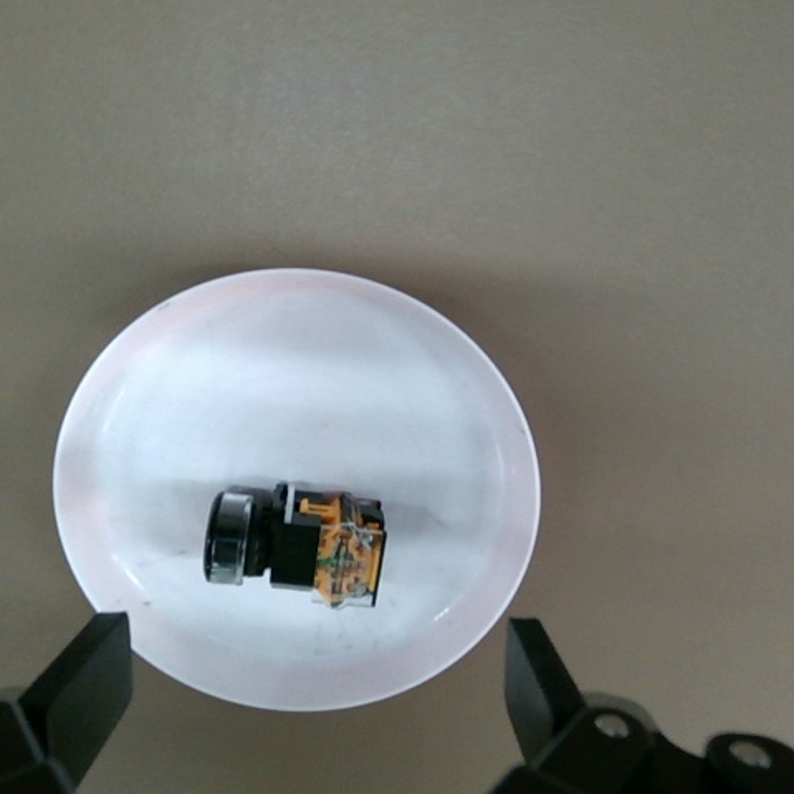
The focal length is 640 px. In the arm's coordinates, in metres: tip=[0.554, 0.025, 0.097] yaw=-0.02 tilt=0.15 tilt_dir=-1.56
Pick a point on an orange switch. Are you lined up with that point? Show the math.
Orange switch: at (306, 538)
Where the gripper would land: (335, 480)
Error right in the picture ≈ -0.010 m
Error up in the picture ≈ -0.011 m
Picture right, in the arm's axes = (cos(yaw), sin(yaw)) = (cos(-0.02), sin(-0.02)) = (1.000, -0.020)
Picture up, in the arm's axes = (-sin(yaw), cos(yaw)) = (0.020, 1.000)
Move = error right * picture right + error up * picture up = -0.010 * (1.000, -0.020) + (-0.011) * (0.020, 1.000) = (-0.010, -0.011) m
Goal = tip + move = (0.554, 0.025) + (-0.010, -0.011) = (0.544, 0.014) m
Distance to move = sqrt((-0.010)^2 + (-0.011)^2) = 0.015 m
Lined up (within 0.02 m)? 0.015 < 0.02, so yes
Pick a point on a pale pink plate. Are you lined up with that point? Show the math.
Pale pink plate: at (296, 364)
Where the gripper would land: (335, 480)
Error right in the picture ≈ -0.013 m
Error up in the picture ≈ 0.049 m
Picture right, in the arm's axes = (cos(yaw), sin(yaw)) = (cos(-0.02), sin(-0.02)) = (1.000, -0.020)
Picture up, in the arm's axes = (-sin(yaw), cos(yaw)) = (0.020, 1.000)
Move = error right * picture right + error up * picture up = -0.013 * (1.000, -0.020) + 0.049 * (0.020, 1.000) = (-0.012, 0.049) m
Goal = tip + move = (0.554, 0.025) + (-0.012, 0.049) = (0.542, 0.074) m
Distance to move = sqrt((-0.012)^2 + 0.049^2) = 0.050 m
Lined up (within 0.02 m)? 0.050 >= 0.02, so no
